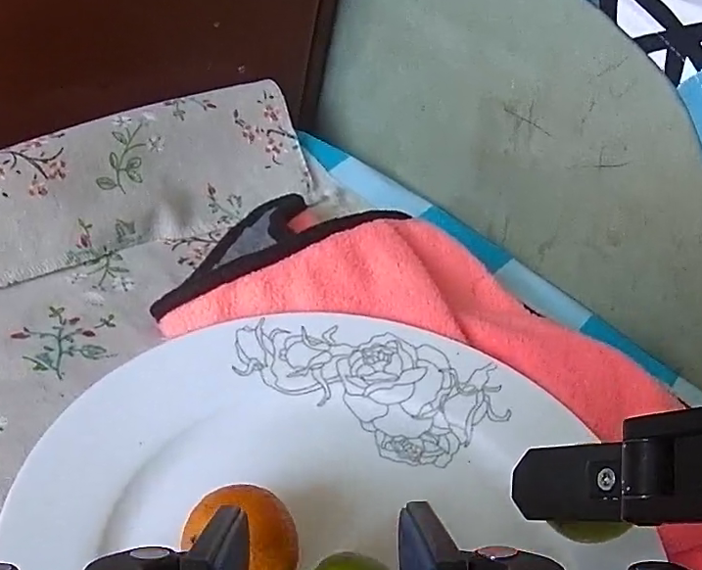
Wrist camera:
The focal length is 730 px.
nearer item, the spot at column 344, row 303 vs the spot at column 165, row 131: The spot at column 344, row 303
the spot at column 329, row 233 distance from lens: 11.7 inches
lens-to-white plate at column 92, row 452 distance: 8.4 inches
